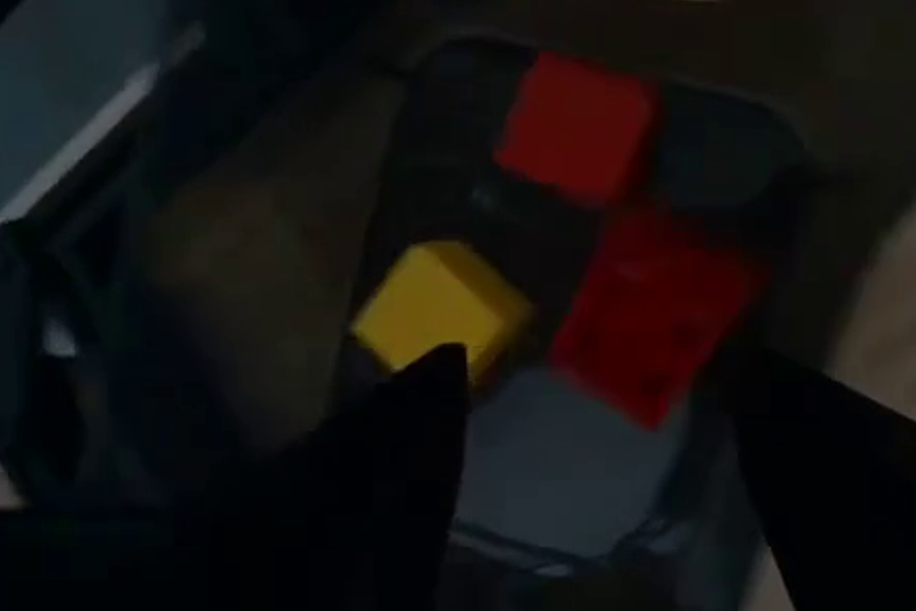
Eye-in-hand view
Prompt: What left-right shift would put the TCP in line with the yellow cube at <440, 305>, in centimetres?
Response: My estimate is 3.5 centimetres to the left.

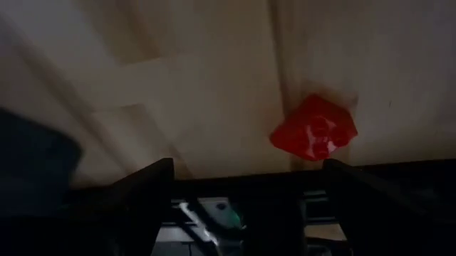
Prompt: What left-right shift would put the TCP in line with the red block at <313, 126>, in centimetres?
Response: My estimate is 4.0 centimetres to the right.

